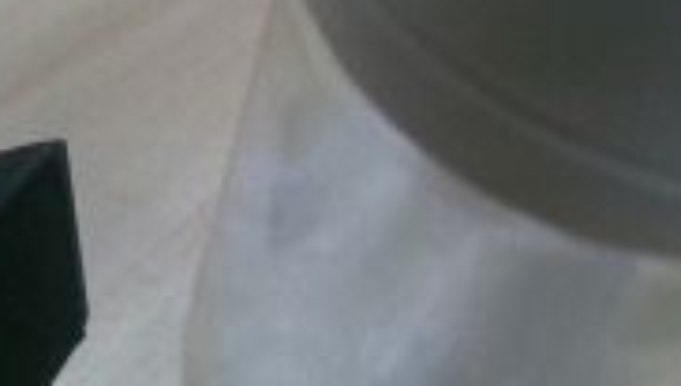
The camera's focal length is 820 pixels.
In camera coordinates, the spot at pixel (144, 133) has a depth of 22 centimeters.
The actual distance between the spot at pixel (106, 88) and the spot at pixel (151, 125) is close to 2 centimeters.
The camera is separated from the spot at pixel (46, 73) by 23 centimeters.
The distance between the lens and the spot at pixel (106, 88) is 23 centimeters.
The distance from the spot at pixel (203, 61) to the spot at pixel (46, 73) is 4 centimeters.
The estimated depth of the spot at pixel (102, 99) from the camera is 23 centimeters.
